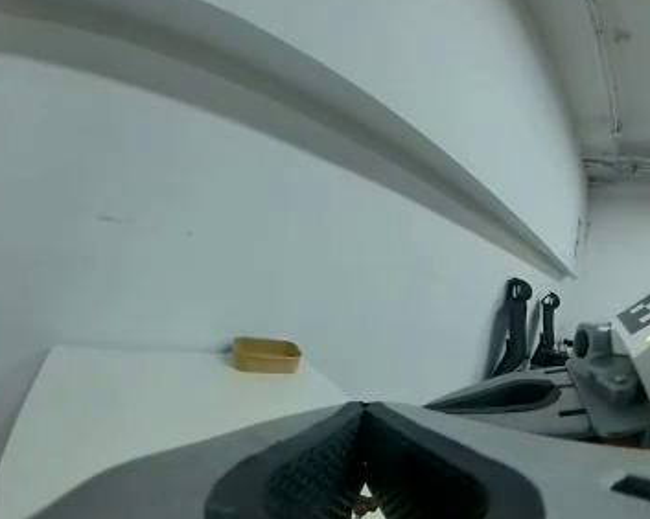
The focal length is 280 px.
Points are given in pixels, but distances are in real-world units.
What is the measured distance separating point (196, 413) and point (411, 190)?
3.229 feet

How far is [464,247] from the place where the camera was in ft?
4.316

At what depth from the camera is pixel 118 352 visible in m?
0.544

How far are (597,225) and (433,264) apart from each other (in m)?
4.145

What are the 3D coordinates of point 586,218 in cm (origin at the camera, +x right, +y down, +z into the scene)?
(392.9, -67.2, 313.2)

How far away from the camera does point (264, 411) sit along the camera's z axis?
48.2cm

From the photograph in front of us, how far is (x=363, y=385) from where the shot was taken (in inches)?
40.07

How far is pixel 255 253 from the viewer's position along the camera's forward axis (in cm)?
72.5

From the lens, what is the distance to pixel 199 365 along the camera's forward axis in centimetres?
60.0

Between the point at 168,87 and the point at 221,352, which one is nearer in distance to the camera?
the point at 168,87

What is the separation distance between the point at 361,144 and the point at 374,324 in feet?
2.115

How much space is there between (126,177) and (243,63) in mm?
401

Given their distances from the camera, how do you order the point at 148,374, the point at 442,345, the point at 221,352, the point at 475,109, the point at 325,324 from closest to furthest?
the point at 148,374 → the point at 221,352 → the point at 325,324 → the point at 475,109 → the point at 442,345

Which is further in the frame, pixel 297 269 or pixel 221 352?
pixel 297 269

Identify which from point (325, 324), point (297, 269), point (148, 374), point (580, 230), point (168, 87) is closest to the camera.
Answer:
point (148, 374)

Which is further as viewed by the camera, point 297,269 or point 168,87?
point 297,269

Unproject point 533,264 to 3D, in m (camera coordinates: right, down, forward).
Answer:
(1.850, 0.032, 2.079)

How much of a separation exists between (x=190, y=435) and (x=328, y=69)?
2.586 feet

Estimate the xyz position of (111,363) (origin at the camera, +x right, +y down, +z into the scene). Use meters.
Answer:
(-0.449, 0.210, 0.494)

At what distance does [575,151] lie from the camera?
238.6cm

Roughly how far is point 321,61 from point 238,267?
21.32 inches

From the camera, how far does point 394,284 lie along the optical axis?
3.419 ft

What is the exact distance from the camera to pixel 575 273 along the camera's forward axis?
2977 millimetres
